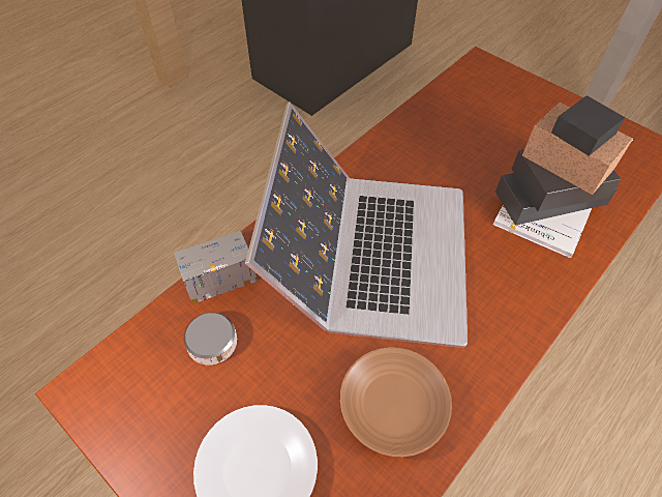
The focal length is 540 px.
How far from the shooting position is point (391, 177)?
1.144m

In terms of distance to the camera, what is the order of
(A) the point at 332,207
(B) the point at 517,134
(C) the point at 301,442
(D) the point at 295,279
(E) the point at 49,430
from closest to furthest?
(C) the point at 301,442 < (D) the point at 295,279 < (A) the point at 332,207 < (B) the point at 517,134 < (E) the point at 49,430

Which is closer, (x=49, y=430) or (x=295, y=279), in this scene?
(x=295, y=279)

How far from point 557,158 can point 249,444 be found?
2.362 ft

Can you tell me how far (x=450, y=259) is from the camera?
3.302 feet

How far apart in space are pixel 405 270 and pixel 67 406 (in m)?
0.611

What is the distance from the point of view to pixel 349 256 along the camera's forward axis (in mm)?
1009

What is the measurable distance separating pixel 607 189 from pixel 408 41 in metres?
1.916

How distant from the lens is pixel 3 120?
2.373 metres

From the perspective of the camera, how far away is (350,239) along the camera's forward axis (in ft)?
3.385

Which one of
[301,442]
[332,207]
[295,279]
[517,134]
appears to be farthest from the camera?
[517,134]

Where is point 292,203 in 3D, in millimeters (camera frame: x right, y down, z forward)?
(-66, -76, 910)

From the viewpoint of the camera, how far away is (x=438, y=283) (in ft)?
3.201

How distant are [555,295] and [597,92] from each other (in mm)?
1435

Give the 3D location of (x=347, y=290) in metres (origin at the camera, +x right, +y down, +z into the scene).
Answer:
(0.029, 0.076, 0.965)

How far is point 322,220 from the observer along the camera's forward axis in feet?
3.233

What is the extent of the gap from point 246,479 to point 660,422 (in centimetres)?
140.0

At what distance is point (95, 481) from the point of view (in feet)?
4.934

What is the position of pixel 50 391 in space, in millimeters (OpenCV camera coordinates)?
(-453, 231, 864)

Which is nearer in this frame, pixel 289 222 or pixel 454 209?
pixel 289 222

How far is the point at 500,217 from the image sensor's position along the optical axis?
1.064m

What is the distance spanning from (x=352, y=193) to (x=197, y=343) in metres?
0.438
